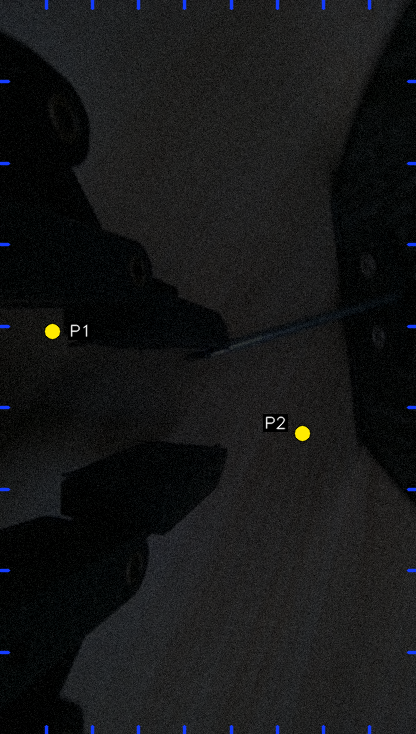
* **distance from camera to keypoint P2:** 14.0 centimetres
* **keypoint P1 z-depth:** 9.6 centimetres
